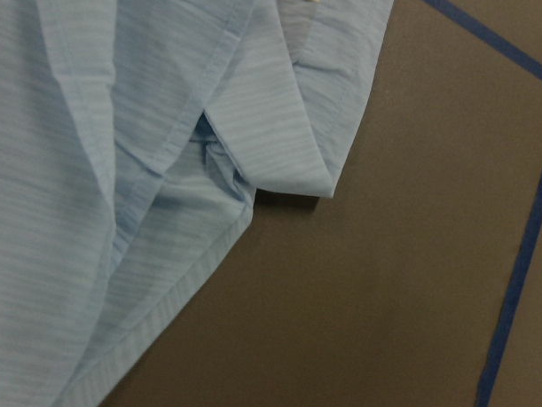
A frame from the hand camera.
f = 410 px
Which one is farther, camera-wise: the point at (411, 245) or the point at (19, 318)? point at (411, 245)
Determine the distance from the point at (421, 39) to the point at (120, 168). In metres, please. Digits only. 0.179
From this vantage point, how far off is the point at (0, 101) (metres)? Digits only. 0.170
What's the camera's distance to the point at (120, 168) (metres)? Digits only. 0.181
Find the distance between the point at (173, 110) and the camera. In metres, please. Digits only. 0.190
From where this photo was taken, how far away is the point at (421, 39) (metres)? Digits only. 0.233
